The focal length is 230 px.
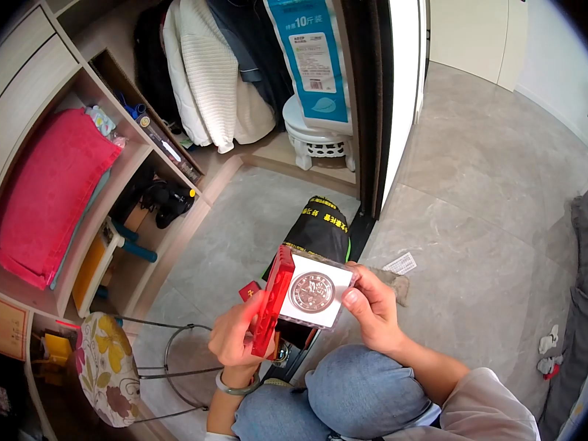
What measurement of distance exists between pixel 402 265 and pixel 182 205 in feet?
2.87

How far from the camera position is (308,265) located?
0.21 meters

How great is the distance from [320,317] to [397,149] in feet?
2.81

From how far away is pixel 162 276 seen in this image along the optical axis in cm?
84.3

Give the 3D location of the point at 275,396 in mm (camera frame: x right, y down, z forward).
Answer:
(-24, 232, 232)

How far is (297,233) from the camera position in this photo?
0.69 meters

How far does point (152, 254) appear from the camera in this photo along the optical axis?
79.4 cm

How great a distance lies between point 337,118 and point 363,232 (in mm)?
395

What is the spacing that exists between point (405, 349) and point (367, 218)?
1.894 ft

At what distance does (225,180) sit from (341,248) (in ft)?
2.10

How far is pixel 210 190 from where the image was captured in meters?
0.95

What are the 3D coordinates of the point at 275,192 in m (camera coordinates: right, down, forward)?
(-0.078, -0.118, 0.942)

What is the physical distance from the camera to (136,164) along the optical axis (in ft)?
1.95

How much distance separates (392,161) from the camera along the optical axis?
82.4 centimetres

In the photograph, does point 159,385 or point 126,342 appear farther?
point 159,385

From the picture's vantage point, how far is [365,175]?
0.59 m

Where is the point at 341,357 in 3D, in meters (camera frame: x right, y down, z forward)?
(0.061, 0.172, 0.242)

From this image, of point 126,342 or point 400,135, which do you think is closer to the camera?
point 126,342

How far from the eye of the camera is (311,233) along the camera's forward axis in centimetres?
67.0

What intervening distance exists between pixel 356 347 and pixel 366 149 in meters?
0.43
